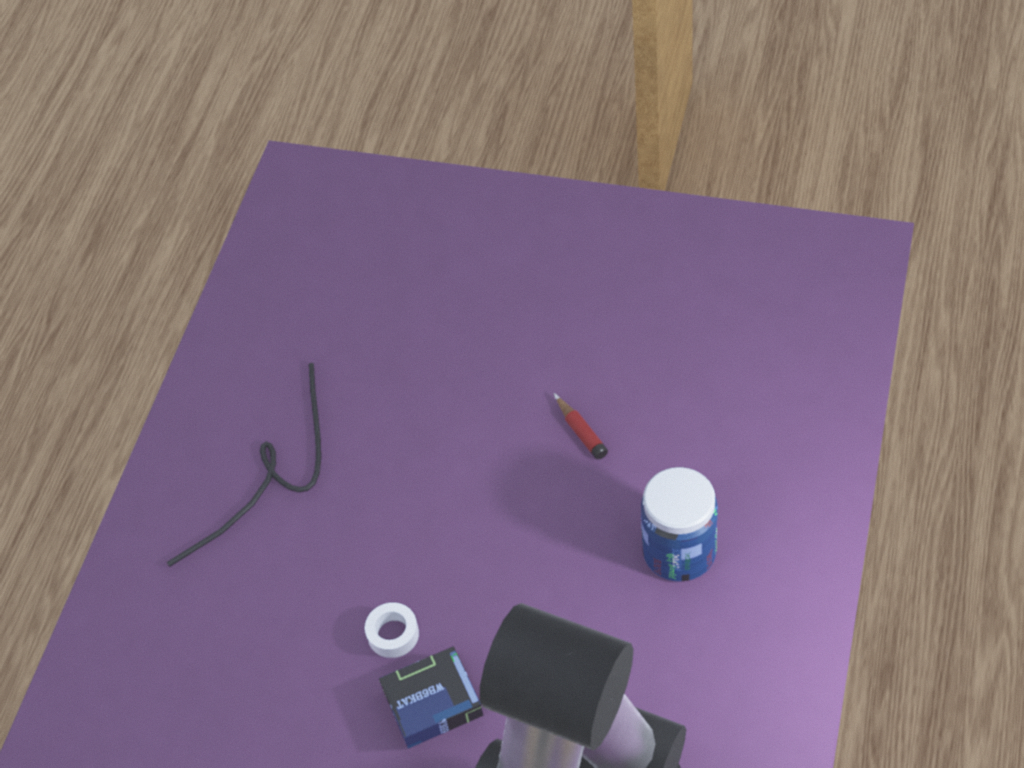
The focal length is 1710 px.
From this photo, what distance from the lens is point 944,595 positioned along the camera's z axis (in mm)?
2670

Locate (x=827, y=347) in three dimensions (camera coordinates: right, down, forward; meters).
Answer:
(0.347, -0.040, 1.879)

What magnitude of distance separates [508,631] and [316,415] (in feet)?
2.48

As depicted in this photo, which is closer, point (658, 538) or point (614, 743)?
point (614, 743)

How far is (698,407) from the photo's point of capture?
1847 mm

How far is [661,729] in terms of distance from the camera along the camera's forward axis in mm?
1486

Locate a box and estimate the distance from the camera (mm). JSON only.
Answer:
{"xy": [431, 697], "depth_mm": 1646}

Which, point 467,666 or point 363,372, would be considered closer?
point 467,666

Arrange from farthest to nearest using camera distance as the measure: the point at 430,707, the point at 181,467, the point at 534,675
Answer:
1. the point at 181,467
2. the point at 430,707
3. the point at 534,675

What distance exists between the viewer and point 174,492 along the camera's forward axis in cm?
184.1

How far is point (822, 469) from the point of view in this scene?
1789 millimetres

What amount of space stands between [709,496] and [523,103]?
184.2 centimetres

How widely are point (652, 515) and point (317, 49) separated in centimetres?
209.5

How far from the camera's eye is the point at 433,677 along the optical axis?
1.66 metres

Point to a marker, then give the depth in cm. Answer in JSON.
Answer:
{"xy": [582, 430], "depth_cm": 182.3}

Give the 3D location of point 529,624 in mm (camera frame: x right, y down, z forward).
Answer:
(12, 164, 1168)

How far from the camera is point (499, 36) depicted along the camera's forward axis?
3.48 metres

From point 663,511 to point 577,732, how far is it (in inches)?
20.62

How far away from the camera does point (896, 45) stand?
3.37 meters
